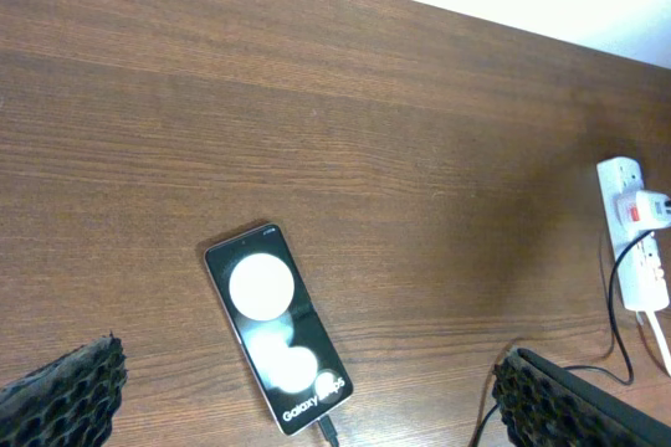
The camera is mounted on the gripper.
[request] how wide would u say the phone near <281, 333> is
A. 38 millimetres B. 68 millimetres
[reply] B
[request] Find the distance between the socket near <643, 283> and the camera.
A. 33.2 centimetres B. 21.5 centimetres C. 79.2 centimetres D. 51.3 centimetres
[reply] D
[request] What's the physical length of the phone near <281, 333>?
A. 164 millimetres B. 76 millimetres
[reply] A
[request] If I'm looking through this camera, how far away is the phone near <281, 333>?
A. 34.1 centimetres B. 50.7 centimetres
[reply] A
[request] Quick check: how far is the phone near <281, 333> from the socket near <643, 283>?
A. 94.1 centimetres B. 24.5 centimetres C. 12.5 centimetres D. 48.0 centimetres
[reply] D
